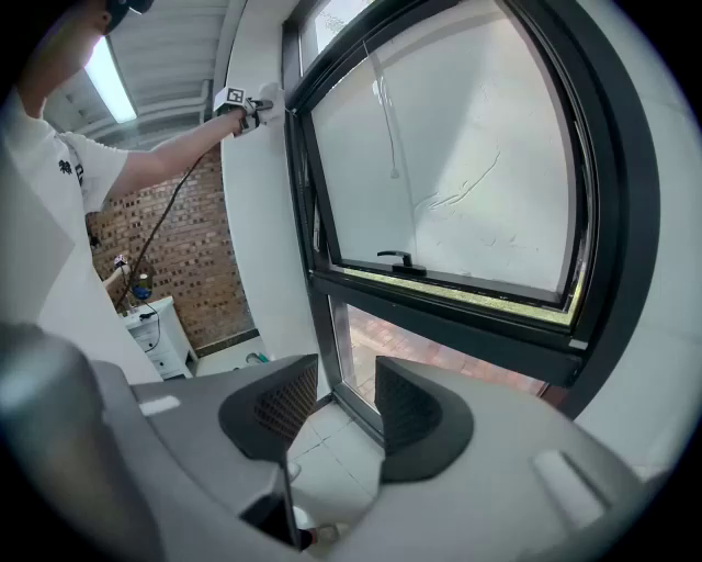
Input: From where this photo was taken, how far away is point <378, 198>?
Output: About 18.5 inches
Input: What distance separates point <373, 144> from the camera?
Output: About 15.8 inches
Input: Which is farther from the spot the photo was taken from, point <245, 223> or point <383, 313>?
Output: Point <245, 223>
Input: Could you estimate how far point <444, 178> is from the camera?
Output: About 12.2 inches
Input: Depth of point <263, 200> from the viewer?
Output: About 22.4 inches
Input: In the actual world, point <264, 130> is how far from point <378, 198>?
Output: About 22.1 inches
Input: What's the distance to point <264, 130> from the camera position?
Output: About 19.7 inches
